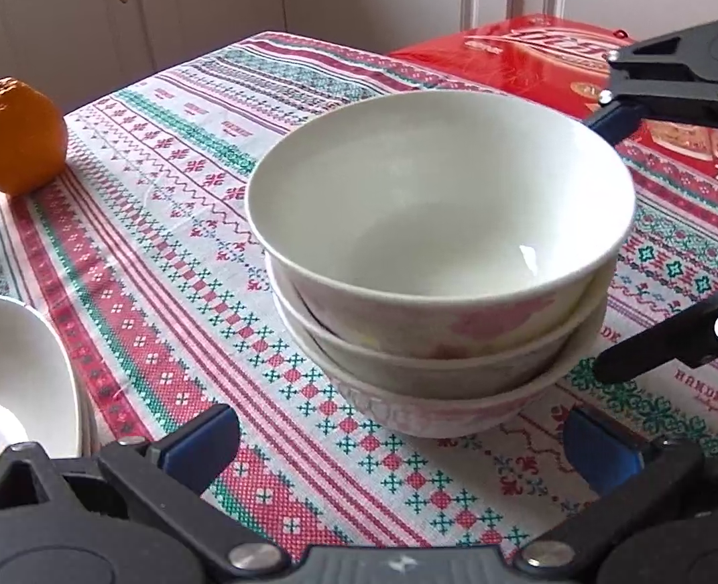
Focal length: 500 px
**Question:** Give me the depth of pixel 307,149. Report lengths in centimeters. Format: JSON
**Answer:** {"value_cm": 16.9}

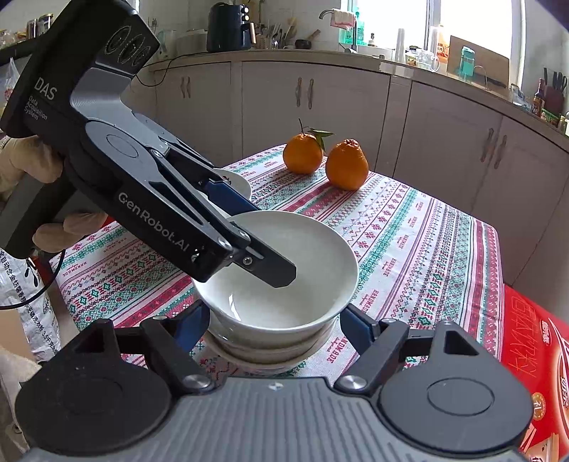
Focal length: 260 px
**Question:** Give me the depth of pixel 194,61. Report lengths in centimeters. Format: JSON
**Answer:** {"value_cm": 124.5}

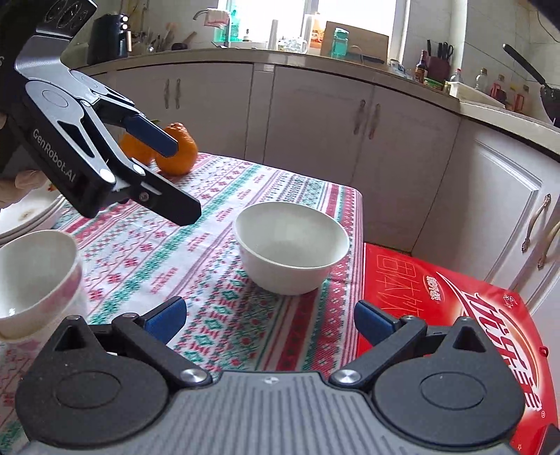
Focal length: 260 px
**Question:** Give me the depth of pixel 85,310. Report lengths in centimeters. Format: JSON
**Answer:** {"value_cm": 16.5}

